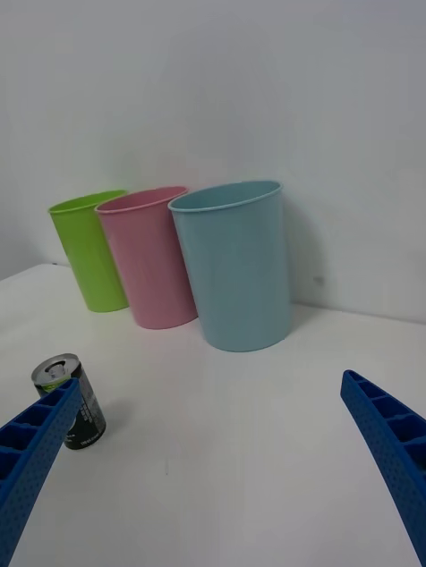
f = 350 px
nearer to lens (point (x=301, y=249) / point (x=121, y=439)):
point (x=121, y=439)
nearer the camera, point (x=291, y=266) or point (x=341, y=64):
point (x=341, y=64)
true distance point (x=305, y=49) to point (x=341, y=64) (millimetres):
51
point (x=98, y=228) z-depth (millimetres):
651
camera depth of point (x=305, y=49) (millimetres):
443
depth to point (x=241, y=384) (millimetres):
463
